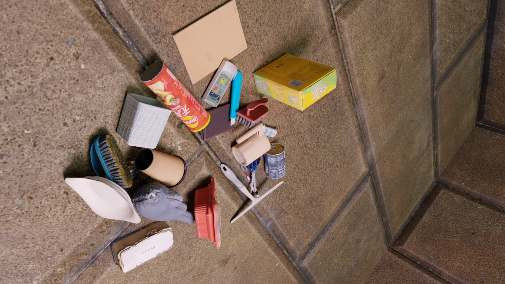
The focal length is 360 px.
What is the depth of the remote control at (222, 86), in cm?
104.7
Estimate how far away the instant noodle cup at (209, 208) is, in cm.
113.3
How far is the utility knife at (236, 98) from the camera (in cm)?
109.7
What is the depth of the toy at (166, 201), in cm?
98.0
